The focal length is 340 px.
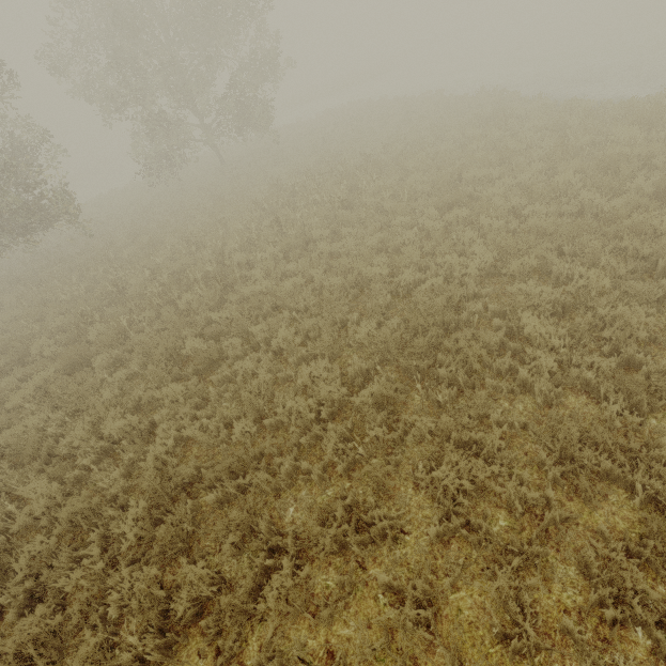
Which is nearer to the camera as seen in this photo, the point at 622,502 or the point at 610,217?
the point at 622,502

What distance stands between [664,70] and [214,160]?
2484 cm

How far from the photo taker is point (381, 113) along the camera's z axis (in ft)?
70.9

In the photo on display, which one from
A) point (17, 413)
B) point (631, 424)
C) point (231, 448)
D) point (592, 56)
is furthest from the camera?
point (592, 56)

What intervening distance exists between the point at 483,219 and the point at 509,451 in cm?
558

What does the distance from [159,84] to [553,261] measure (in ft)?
67.7

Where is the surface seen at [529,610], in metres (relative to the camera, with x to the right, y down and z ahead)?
(1.71, 2.41, 2.96)

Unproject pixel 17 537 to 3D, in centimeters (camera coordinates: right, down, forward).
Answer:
(-502, 325, 550)

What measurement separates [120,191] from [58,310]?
21.4m

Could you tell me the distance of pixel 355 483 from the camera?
4.54 m

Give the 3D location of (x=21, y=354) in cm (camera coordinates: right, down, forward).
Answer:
(-896, 61, 994)

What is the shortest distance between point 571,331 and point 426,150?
429 inches

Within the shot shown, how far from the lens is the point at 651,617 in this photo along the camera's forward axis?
8.78ft

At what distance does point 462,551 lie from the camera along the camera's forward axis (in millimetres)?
3641

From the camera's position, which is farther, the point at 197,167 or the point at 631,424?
the point at 197,167

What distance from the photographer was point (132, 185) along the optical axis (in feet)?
94.7

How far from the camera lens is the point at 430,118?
16630mm

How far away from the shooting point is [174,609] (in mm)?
3927

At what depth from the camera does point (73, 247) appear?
19616 mm

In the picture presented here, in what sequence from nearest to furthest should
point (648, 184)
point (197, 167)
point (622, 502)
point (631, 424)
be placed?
point (622, 502), point (631, 424), point (648, 184), point (197, 167)

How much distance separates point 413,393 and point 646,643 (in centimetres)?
325

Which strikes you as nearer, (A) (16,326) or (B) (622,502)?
(B) (622,502)
